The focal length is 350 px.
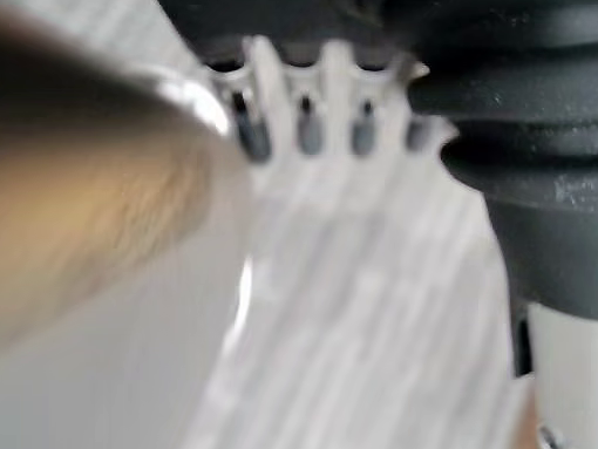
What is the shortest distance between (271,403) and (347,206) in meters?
0.364

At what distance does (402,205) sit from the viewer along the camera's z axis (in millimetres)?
678

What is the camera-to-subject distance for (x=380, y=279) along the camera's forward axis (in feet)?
2.192

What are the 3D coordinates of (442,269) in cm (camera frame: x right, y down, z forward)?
(29.7, 9.1, 71.6)

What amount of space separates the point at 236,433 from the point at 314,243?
0.336 m

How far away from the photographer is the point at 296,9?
82 mm

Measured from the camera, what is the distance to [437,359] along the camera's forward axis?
72.3 centimetres

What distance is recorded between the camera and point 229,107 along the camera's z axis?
0.471ft

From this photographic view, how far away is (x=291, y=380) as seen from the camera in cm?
61.9

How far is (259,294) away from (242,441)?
24.2cm

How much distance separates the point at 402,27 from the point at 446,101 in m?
0.016

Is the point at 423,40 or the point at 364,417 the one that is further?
the point at 364,417

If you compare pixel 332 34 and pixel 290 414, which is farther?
pixel 290 414

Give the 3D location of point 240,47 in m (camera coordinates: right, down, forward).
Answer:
(-0.017, -0.051, 0.103)

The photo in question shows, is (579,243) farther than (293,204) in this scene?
No

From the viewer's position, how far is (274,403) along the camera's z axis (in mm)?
611

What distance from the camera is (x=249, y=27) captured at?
90 millimetres

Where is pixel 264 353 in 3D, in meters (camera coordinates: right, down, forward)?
(-0.057, 0.216, 0.601)

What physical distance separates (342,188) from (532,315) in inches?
22.37

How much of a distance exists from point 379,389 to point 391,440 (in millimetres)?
108

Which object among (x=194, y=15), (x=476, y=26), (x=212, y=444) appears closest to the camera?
(x=476, y=26)

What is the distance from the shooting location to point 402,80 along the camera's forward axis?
127 mm

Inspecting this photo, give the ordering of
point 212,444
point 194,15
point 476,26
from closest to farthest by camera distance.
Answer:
point 476,26
point 194,15
point 212,444
